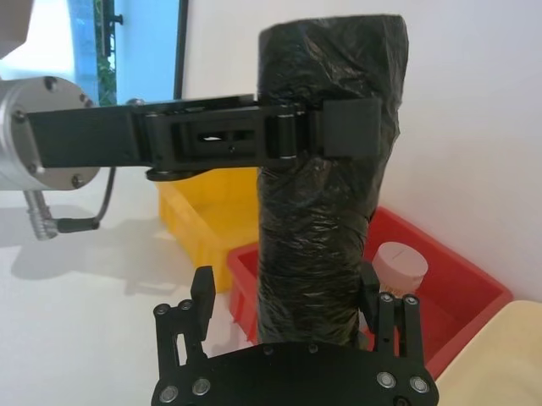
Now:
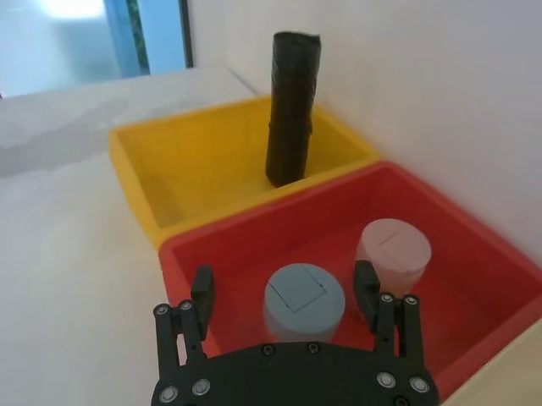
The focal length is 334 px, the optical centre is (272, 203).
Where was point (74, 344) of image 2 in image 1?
[135, 344]
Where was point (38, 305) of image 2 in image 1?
[92, 311]
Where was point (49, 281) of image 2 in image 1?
[98, 291]
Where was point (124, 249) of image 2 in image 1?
[164, 266]
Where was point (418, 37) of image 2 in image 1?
[401, 120]
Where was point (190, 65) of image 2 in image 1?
hidden
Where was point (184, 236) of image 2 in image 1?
[244, 248]
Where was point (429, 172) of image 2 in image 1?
[408, 216]
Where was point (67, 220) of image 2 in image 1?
[104, 240]
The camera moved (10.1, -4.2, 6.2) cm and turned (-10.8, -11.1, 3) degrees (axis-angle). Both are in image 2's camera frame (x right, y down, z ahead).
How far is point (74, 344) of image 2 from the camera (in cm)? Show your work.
Match in image 1: (135, 344)
Lens distortion: small
With the camera's turn undone = (135, 344) rotated by (10.8, 11.1, -3) degrees = (217, 274)
Shift in x = 217 − 74 = 143 px
Pixels from centre = 217 − 272 = -55 px
Depth = (focal length × move right − pixels from centre × move ahead) / shift = (334 × 10.1 − (-55) × 6.2) / 143 = (3373.4 − (-341)) / 143 = 3714.4 / 143 = 26.0 cm
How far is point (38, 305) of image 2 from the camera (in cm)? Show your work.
Match in image 1: (92, 311)
Lens distortion: small
With the camera's turn undone = (92, 311) rotated by (10.8, 11.1, -3) degrees = (177, 246)
Shift in x = 177 − 38 = 139 px
Pixels from centre = 177 − 272 = -95 px
Depth = (focal length × move right − pixels from centre × move ahead) / shift = (334 × 10.1 − (-95) × 6.2) / 139 = (3373.4 − (-589)) / 139 = 3962.4 / 139 = 28.5 cm
